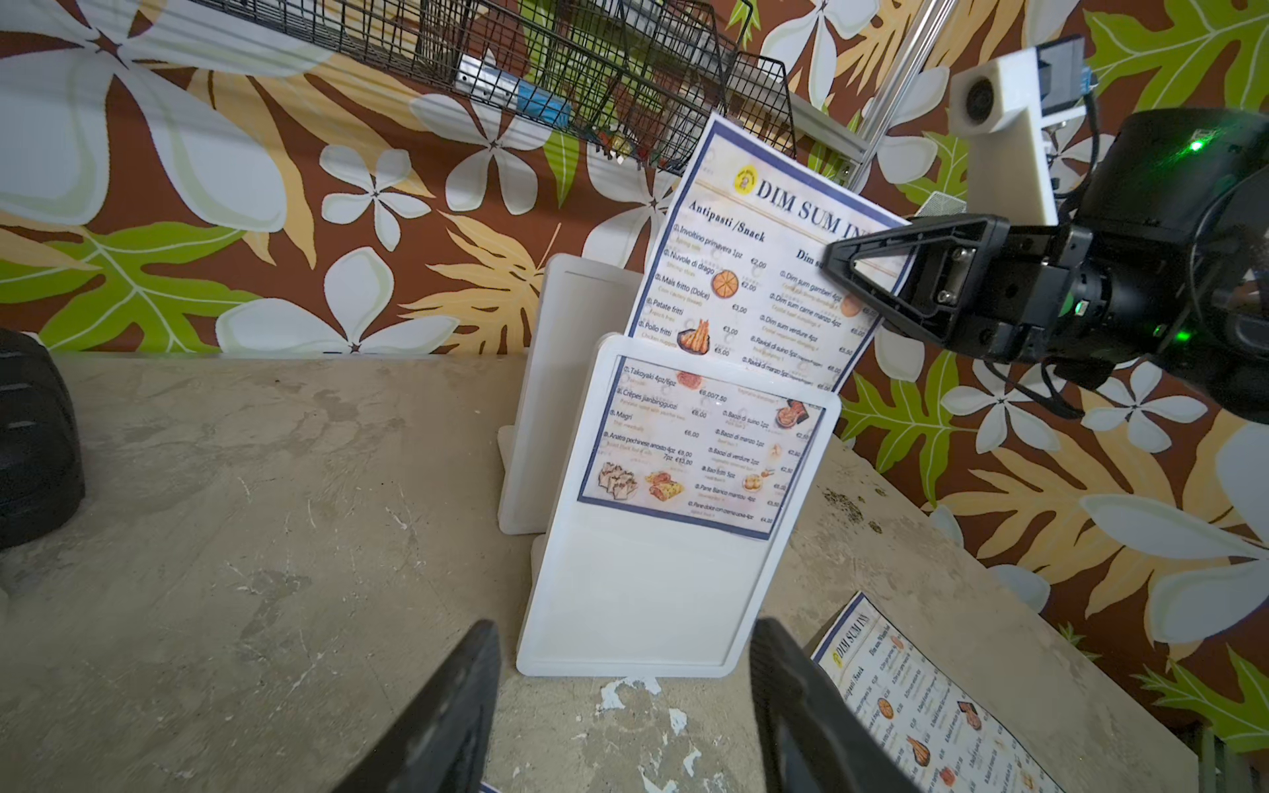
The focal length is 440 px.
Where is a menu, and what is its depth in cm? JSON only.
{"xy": [702, 444], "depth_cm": 27.2}
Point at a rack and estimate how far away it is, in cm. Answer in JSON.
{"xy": [623, 73], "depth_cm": 32.7}
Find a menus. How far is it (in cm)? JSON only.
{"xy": [737, 299], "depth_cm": 25.2}
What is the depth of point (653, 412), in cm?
25.7
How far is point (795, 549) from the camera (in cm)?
49.5
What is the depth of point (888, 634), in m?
0.44
